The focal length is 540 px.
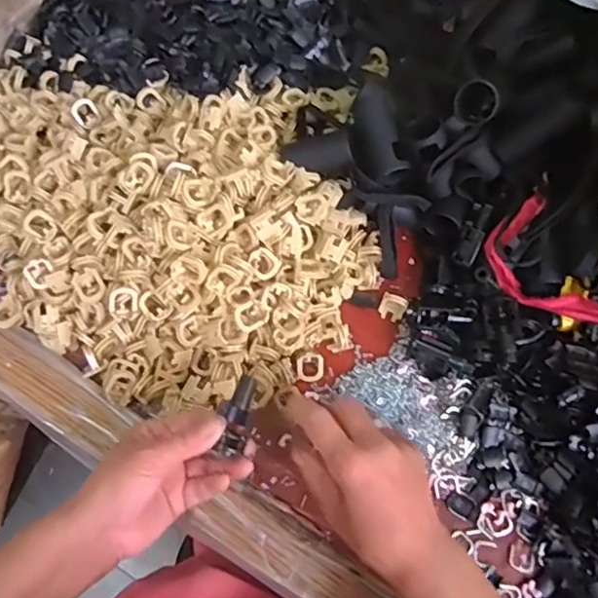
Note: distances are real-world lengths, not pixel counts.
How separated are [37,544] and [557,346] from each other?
40.6cm

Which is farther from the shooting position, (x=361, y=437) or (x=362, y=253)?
(x=362, y=253)

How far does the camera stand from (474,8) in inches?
17.41

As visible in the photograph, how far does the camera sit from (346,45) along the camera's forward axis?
0.526 meters

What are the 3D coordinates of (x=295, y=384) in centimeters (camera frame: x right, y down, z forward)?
(-0.3, 7.0, 44.4)

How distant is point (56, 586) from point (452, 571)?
9.15 inches

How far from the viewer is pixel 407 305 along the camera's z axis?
1.514 ft

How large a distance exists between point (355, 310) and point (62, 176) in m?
0.270

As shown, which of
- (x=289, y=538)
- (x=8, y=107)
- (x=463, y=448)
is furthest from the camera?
(x=8, y=107)

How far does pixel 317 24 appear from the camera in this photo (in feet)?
1.734

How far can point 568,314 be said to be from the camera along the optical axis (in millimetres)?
457

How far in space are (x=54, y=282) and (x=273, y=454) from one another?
0.223 meters

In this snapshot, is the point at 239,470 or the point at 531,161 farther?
the point at 531,161

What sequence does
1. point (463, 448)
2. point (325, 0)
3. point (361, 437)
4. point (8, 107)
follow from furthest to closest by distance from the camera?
point (325, 0)
point (8, 107)
point (463, 448)
point (361, 437)

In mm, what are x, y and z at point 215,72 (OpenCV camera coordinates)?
(-76, -206, 496)

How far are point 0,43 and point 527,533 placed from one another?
24.49 inches

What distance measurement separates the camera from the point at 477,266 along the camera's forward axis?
0.450 meters

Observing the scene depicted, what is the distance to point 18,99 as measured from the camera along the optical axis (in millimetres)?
491

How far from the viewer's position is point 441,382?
45.6 cm

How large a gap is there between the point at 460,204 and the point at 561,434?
198 mm

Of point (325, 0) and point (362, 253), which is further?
point (325, 0)

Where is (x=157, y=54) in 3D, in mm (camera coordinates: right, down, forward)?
(-130, -224, 497)

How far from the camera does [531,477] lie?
43.0 centimetres
